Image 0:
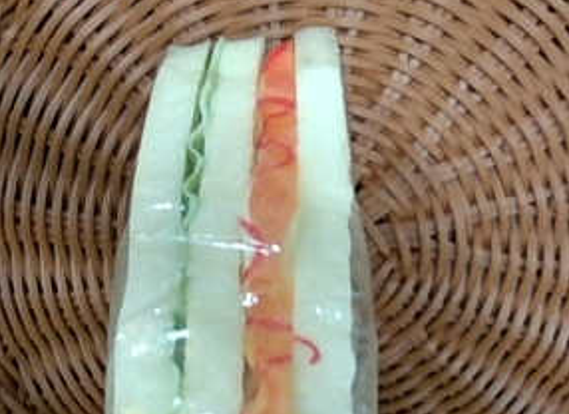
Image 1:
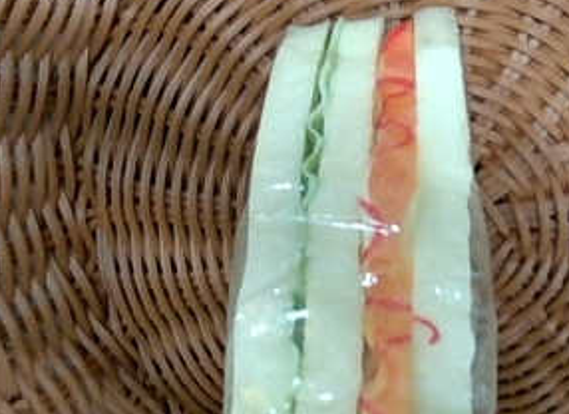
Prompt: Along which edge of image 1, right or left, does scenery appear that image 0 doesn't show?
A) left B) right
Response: A)

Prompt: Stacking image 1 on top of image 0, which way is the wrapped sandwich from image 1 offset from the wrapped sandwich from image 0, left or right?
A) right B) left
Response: A)

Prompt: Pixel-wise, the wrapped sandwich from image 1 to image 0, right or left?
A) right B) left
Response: B)

